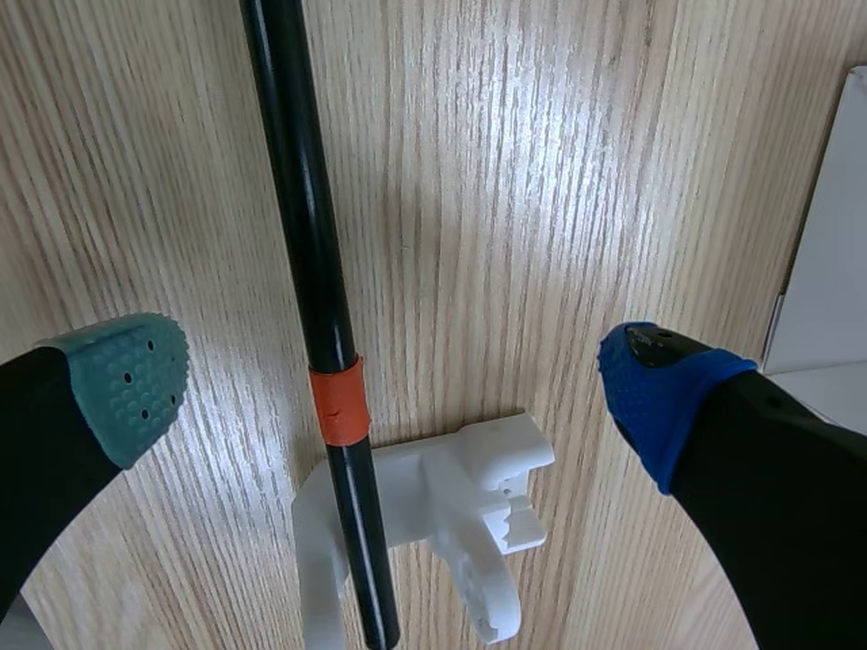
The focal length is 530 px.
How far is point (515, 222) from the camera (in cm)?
15.3
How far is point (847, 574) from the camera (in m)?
0.06
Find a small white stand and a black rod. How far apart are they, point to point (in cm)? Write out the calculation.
Small white stand: pixel (447, 528), depth: about 16.1 cm
Black rod: pixel (304, 245), depth: about 10.6 cm
Gap across the image: about 8.3 cm
Depth gap = 16.1 - 10.6 = 5.5 cm
Total distance = sqrt(gap across the image^2 + depth gap^2) = sqrt(8.3^2 + 5.5^2) = 10.0 cm
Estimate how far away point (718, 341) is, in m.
0.20
